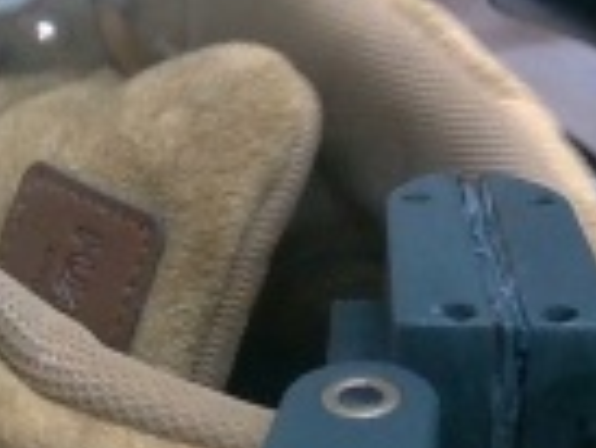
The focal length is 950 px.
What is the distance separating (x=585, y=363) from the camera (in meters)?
0.082

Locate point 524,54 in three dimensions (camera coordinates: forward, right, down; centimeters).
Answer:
(28.0, 6.8, -5.1)

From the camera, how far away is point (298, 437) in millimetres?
72

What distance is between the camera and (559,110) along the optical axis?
0.819 ft

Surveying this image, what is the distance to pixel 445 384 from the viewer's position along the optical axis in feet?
0.277

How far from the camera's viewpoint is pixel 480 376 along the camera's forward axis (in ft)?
0.274

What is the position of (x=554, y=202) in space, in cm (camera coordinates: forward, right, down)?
(11.2, 3.1, -0.3)

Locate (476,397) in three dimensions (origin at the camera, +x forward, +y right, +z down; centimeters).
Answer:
(8.4, 1.6, 1.6)

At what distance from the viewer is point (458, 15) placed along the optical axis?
32.2cm

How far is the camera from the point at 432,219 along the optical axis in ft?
0.349

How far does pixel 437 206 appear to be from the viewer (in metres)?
0.111

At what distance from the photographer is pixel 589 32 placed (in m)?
0.334
